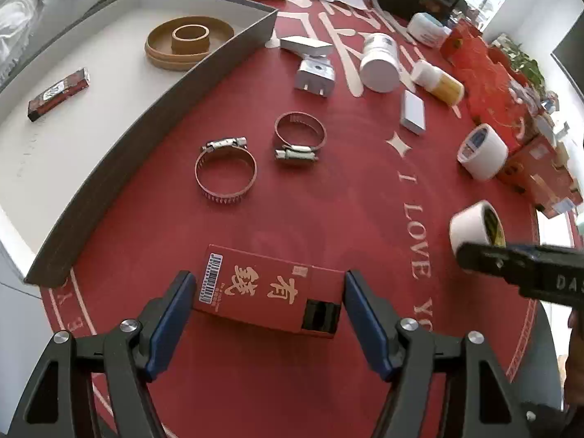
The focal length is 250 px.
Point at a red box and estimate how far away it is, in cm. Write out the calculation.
Pixel: (273, 293)
Edges: (262, 326), (277, 258)
Apparent size = sqrt((277 - 262)**2 + (326 - 258)**2) = 70 px
Real size ~ 3.2 cm
Depth = focal length * real size / apparent size = 250 * 3.2 / 70 = 11.4 cm
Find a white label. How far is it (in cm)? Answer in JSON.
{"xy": [207, 291], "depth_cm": 10.8}
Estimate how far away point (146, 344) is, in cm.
6.5
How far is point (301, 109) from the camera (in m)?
0.18
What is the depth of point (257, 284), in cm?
11.0
